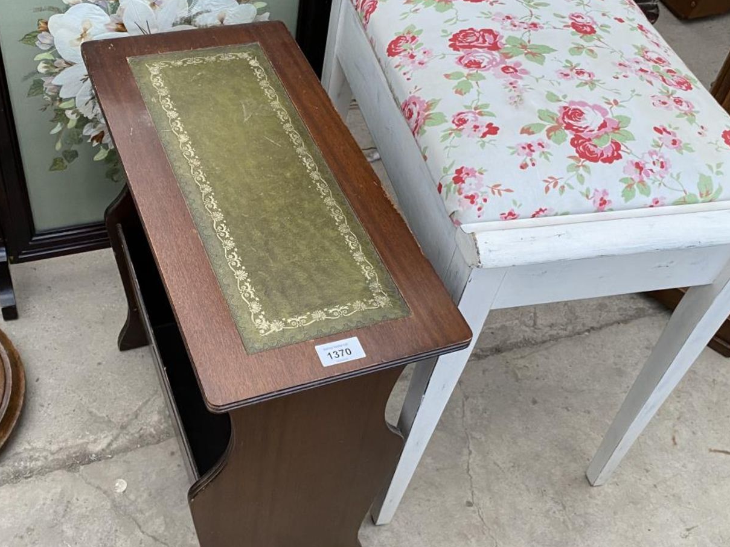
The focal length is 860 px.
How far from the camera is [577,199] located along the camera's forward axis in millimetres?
1110

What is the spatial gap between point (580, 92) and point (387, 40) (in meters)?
0.29

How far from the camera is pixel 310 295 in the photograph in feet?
3.39

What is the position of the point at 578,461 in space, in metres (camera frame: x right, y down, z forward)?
(0.42, 0.37, 1.71)

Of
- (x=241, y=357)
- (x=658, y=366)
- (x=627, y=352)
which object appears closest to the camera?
(x=241, y=357)

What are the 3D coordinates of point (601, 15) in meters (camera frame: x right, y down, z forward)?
(0.37, -0.41, 1.37)

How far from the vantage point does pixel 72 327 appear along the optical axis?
67.2 inches

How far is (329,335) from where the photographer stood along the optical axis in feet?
3.27

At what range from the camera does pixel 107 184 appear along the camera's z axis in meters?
1.64

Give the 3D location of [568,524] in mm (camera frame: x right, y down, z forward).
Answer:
(372, 462, 1607)

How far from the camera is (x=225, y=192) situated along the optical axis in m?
1.12

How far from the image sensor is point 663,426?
180cm

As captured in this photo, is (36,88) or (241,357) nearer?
(241,357)

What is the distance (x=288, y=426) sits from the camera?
1076 millimetres

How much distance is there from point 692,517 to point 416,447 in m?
0.64

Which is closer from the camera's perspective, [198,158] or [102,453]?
[198,158]

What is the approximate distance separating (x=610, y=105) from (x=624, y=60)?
13 centimetres

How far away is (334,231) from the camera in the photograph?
111 cm

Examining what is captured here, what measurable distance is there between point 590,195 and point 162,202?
551mm

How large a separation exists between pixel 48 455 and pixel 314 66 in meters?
0.89

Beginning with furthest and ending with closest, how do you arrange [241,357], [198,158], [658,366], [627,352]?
[627,352]
[658,366]
[198,158]
[241,357]

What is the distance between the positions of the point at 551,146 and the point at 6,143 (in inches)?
37.1

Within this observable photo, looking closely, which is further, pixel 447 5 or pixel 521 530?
pixel 521 530
